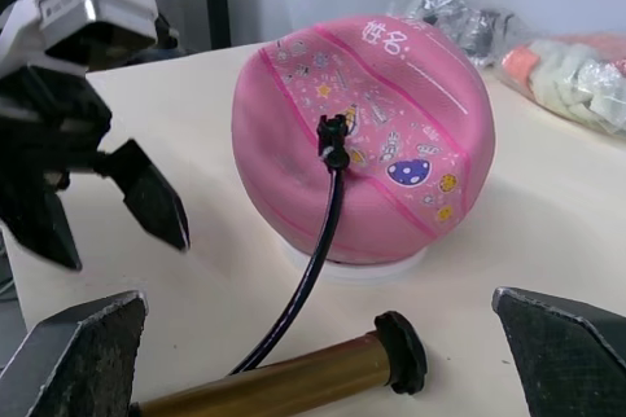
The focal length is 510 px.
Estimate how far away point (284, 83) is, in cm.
31.9
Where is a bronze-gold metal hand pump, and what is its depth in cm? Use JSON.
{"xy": [265, 395], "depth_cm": 23.8}
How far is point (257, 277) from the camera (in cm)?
35.3
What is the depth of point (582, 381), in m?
0.074
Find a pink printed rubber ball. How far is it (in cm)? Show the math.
Position in the image: (364, 136)
Edges: (243, 181), (488, 99)
Apparent size = sqrt((488 - 243)^2 + (181 - 99)^2) = 258 px
Physical size ≈ 15.0 cm
Distance from the camera = focal length * physical size / apparent size = 510 * 15.0 / 258 = 29.7 cm
